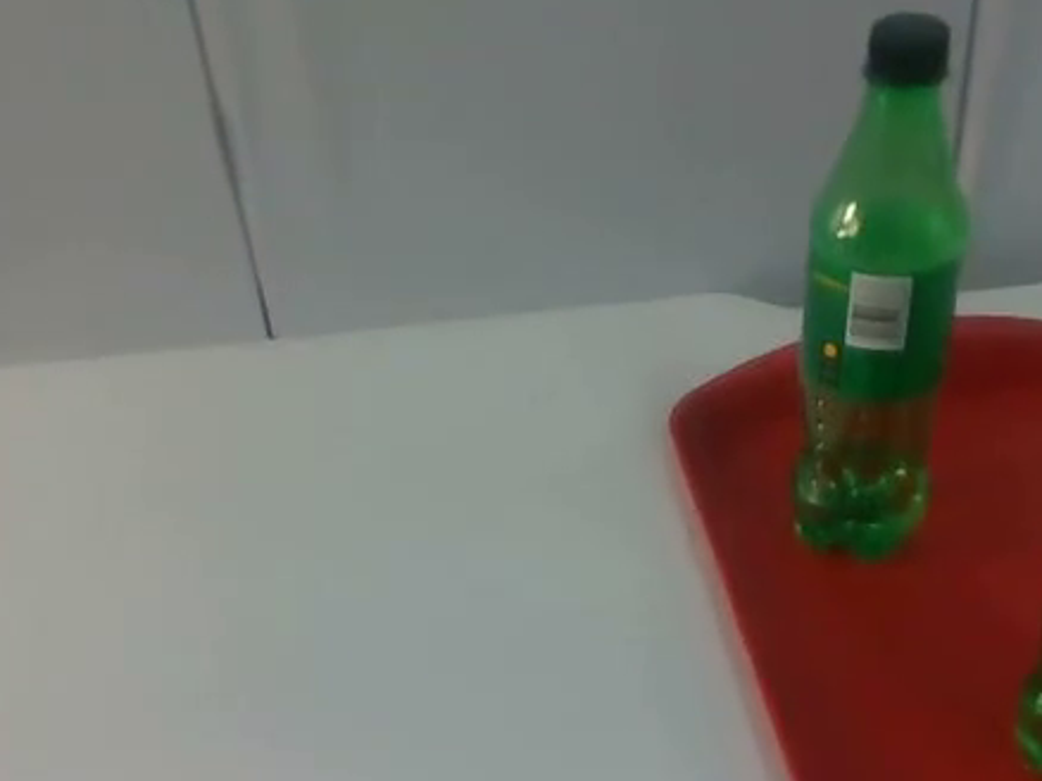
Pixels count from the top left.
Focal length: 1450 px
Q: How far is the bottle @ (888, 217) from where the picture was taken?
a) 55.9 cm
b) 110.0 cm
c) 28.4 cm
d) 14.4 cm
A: a
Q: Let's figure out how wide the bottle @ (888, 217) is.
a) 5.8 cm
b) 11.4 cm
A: a
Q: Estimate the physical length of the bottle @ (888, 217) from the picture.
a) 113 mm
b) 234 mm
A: b
